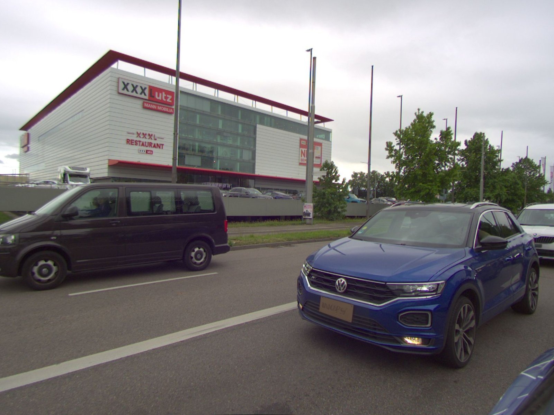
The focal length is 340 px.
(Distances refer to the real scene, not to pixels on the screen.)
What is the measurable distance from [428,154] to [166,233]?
31.2 meters

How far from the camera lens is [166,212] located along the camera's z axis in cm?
727

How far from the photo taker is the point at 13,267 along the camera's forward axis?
220 inches

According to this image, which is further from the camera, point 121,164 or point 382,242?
point 121,164

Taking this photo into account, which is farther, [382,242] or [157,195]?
[157,195]

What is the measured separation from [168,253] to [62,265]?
1.98 meters

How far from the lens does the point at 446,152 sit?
113ft

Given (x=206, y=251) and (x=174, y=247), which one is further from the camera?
(x=206, y=251)

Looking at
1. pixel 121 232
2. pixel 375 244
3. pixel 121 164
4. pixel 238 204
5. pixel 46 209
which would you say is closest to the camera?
pixel 375 244

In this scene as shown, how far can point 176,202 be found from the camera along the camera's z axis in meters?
7.41

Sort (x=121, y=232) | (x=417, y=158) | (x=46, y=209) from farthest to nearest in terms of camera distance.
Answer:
(x=417, y=158)
(x=46, y=209)
(x=121, y=232)

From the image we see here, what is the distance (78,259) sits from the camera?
20.3ft

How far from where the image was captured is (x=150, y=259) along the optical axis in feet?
23.0

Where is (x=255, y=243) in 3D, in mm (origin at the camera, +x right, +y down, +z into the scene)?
(-782, 1218, 11980)

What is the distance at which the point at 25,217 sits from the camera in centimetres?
590

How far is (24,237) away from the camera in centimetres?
564

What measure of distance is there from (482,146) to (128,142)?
62.2 m

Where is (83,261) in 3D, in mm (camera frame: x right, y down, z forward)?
(-3625, 973, 6235)

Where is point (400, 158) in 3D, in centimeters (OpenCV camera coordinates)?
(1201, -465, 3446)

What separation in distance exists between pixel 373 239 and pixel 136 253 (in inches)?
188

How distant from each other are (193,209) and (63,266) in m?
3.01

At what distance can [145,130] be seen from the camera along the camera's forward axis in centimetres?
7231

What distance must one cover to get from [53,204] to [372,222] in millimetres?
6629
